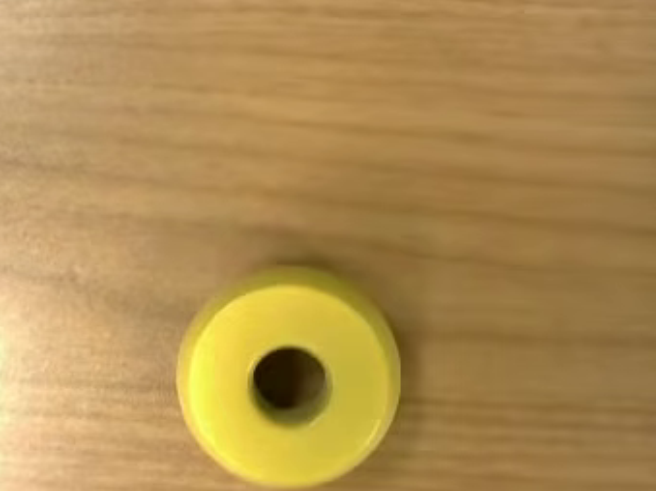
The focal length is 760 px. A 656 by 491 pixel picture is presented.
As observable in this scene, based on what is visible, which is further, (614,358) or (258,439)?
(614,358)

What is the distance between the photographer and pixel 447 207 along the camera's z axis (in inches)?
7.03

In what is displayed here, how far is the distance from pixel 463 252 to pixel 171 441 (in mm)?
83

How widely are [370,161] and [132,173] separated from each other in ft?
0.183

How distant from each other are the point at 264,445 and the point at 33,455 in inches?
2.42

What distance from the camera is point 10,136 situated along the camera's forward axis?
0.571ft

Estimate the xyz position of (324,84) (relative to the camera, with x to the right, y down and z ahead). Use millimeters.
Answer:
(-1, -37, 177)

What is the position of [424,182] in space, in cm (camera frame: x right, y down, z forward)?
(2.2, -1.4, 17.8)

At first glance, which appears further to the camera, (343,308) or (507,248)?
(507,248)

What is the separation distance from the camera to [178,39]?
176mm

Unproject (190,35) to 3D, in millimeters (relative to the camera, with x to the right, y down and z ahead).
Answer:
(-32, -49, 176)

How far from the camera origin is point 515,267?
0.589ft

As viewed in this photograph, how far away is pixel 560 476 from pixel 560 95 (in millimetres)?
89

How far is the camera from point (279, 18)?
17.7cm

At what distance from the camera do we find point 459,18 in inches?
7.03

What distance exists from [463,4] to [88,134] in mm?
92

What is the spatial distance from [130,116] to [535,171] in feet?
0.311

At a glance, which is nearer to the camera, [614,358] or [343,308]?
[343,308]

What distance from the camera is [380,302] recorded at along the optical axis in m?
0.178

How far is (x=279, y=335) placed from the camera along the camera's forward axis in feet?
0.514

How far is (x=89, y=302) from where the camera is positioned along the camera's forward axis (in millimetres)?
175
